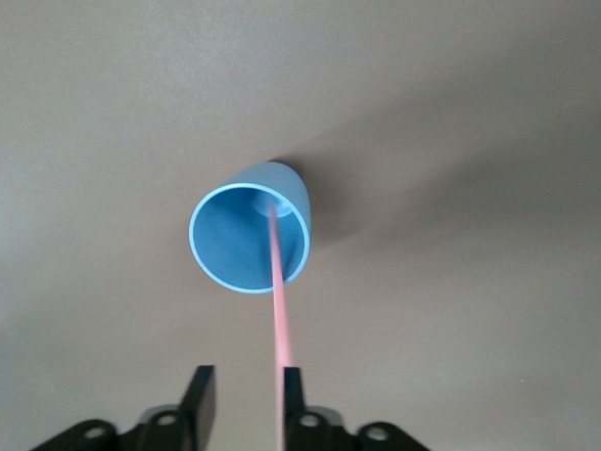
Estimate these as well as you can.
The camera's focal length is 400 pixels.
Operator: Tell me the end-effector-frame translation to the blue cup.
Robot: 2.5 centimeters to the left, then 5.9 centimeters up, then 16.0 centimeters forward
